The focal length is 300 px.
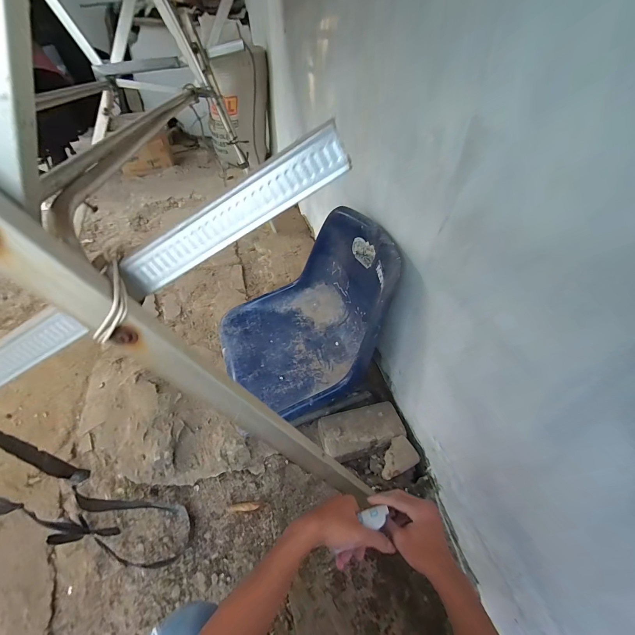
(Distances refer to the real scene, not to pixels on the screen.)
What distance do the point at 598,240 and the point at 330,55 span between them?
948 mm

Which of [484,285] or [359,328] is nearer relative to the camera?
[484,285]

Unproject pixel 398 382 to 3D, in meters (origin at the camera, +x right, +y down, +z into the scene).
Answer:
(0.223, 0.181, 0.823)

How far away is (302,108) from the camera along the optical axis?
4.248 feet

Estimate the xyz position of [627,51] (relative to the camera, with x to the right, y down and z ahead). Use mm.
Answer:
(262, -225, 251)

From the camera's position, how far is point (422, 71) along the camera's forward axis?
0.51m

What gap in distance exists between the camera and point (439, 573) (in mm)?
391

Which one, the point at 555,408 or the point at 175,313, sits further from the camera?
the point at 175,313

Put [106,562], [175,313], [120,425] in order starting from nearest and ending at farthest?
[106,562], [120,425], [175,313]

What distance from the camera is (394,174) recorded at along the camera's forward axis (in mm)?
655

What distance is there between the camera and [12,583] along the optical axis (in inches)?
24.13

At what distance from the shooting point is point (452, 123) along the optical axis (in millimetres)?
464

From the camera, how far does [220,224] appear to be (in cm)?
22.7

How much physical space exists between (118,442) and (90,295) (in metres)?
0.76

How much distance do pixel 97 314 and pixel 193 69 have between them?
1.38 meters

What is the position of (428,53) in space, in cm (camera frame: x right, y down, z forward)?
(18.3, -43.5, 49.0)

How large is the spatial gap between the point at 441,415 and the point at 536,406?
0.27 m

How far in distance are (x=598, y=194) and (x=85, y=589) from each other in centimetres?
106.7

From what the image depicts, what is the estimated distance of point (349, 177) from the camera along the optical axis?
0.89 meters

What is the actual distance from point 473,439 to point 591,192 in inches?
17.96

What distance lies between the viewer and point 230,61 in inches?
66.48

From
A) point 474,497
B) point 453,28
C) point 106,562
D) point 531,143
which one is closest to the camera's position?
point 531,143

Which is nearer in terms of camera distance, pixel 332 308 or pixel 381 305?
pixel 381 305
